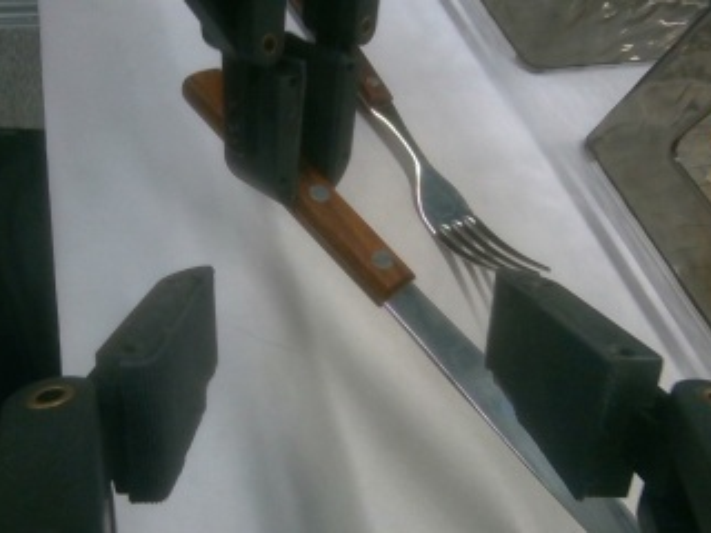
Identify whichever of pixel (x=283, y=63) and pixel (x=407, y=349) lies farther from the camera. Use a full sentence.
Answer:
Of pixel (x=283, y=63) and pixel (x=407, y=349), the more distant from the viewpoint is pixel (x=407, y=349).
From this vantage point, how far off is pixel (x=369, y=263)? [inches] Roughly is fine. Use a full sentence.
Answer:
As far as I can tell, pixel (x=369, y=263) is 5 in from the camera.
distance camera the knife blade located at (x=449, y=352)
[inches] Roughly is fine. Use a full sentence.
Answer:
The knife blade located at (x=449, y=352) lies at roughly 5 in from the camera.
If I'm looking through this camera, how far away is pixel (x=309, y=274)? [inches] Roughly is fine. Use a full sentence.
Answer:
Pixel (x=309, y=274) sits 7 in from the camera.
